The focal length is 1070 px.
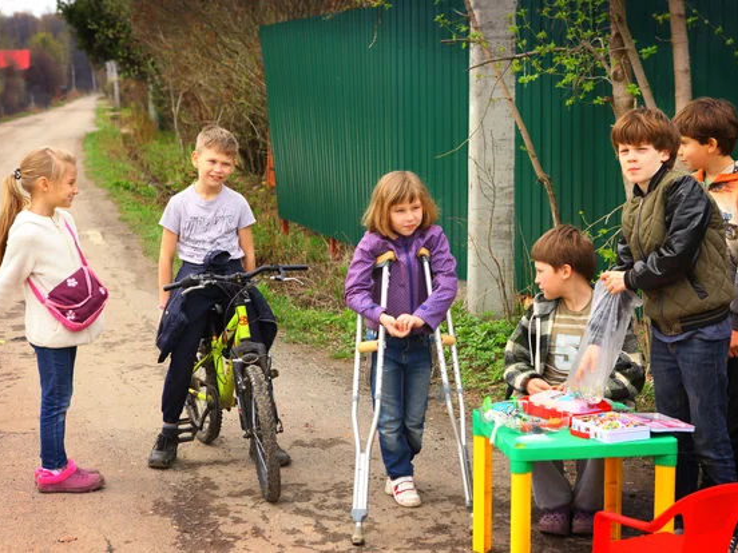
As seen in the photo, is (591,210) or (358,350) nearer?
(358,350)

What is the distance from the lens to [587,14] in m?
7.55

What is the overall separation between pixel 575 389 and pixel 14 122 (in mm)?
51228

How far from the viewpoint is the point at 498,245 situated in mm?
8412

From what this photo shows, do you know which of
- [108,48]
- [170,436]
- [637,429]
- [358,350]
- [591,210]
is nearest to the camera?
[637,429]

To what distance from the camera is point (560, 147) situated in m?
7.95

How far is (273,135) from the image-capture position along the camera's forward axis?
14378mm

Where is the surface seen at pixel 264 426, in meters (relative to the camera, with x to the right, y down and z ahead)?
(-0.51, 0.74, 5.25)

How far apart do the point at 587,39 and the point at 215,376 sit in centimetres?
337

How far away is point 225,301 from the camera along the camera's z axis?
5.79 m

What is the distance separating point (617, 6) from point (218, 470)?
3.69m

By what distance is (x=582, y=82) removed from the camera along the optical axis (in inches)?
293

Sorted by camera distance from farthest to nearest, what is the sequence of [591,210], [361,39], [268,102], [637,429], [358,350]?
[268,102]
[361,39]
[591,210]
[358,350]
[637,429]

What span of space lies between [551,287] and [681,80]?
2019mm

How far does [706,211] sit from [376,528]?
208 centimetres

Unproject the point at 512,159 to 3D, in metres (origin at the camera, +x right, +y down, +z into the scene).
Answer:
(1.12, -0.91, 8.36)

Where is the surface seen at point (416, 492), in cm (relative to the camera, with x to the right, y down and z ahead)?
(23, 107, 528)

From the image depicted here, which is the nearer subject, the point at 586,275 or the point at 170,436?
the point at 586,275

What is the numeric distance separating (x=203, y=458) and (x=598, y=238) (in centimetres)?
321

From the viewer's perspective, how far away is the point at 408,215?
16.6 ft

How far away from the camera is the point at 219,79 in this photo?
16.8 meters

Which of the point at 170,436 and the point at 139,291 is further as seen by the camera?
the point at 139,291

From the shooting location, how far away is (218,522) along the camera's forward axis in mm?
5103
